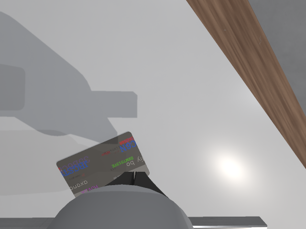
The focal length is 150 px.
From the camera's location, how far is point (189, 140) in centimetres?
15.7

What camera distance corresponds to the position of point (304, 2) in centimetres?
34.6

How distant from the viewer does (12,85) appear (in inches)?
5.57

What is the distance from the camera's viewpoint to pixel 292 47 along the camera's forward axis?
1.413 feet

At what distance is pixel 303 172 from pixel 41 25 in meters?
0.314

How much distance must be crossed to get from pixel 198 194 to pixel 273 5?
0.542m

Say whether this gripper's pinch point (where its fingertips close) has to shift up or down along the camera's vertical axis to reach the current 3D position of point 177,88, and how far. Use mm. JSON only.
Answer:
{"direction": "up", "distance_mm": 78}

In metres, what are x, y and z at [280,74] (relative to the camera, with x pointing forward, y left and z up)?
(0.151, -0.131, 0.041)

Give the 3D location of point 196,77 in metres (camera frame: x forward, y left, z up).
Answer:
(0.148, -0.043, 0.037)

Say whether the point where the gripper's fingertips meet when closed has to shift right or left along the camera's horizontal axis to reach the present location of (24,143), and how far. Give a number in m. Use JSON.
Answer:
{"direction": "left", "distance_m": 0.117}

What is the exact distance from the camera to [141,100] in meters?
0.149

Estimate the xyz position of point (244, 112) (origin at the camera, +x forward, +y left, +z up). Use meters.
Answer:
(0.155, -0.097, 0.002)

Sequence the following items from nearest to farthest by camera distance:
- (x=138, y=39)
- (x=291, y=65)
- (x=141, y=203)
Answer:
(x=141, y=203) < (x=138, y=39) < (x=291, y=65)

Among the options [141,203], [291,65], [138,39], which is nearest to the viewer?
[141,203]

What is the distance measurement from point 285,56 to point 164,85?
0.538 m

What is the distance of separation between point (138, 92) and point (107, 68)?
3.7 cm

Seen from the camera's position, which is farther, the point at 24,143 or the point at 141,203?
the point at 24,143

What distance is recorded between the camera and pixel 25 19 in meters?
0.133

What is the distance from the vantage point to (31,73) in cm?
14.1

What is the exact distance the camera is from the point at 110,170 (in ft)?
0.519

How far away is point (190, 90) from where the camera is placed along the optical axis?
149 mm

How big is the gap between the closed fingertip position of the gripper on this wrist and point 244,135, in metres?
0.124

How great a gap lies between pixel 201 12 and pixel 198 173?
16.5cm

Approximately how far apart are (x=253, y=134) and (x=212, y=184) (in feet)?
0.236

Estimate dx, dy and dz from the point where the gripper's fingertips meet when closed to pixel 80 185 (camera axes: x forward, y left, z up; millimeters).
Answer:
(38, 64, -25)

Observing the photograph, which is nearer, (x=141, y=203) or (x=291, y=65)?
(x=141, y=203)
